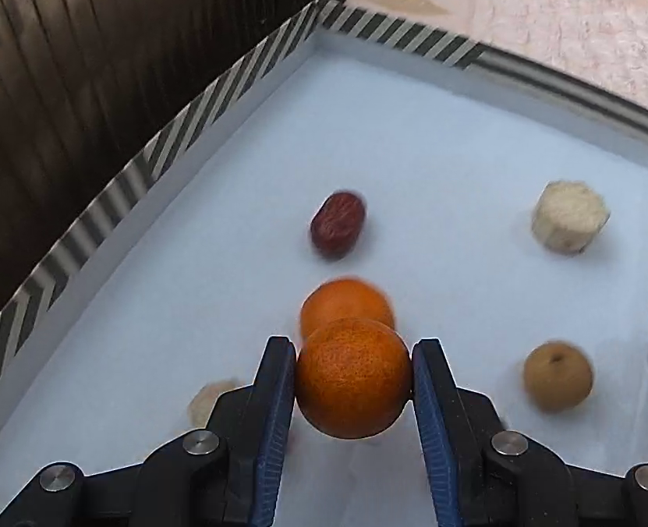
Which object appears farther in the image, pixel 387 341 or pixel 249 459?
pixel 387 341

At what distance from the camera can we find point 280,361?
0.364 feet

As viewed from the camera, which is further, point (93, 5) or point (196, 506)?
point (93, 5)

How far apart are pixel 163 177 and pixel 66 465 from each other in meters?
0.146

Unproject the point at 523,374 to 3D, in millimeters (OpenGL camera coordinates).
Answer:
(68, -39, -152)

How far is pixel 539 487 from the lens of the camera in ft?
0.219

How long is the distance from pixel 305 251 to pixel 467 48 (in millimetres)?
141

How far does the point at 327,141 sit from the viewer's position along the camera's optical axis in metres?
0.230

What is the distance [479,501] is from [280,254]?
138 millimetres

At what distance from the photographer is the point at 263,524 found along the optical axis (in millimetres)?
73

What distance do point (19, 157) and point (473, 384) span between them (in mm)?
282

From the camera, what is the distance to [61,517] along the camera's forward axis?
0.060 m

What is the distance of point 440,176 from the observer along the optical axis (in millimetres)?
216

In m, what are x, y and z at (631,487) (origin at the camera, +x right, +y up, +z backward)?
(0.051, -0.039, -0.063)

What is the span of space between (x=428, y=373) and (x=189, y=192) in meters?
0.149

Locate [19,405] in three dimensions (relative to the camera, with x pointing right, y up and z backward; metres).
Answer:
(-0.120, -0.057, -0.155)

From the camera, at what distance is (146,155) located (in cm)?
18.1

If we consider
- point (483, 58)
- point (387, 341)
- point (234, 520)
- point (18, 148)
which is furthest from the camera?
point (18, 148)

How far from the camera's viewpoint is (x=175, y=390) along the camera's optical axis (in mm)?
162

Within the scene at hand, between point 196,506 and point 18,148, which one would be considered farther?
point 18,148

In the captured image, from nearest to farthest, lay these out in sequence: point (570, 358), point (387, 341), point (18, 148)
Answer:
1. point (387, 341)
2. point (570, 358)
3. point (18, 148)

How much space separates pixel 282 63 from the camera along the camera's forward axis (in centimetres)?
24.4

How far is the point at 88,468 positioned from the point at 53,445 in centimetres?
1.8
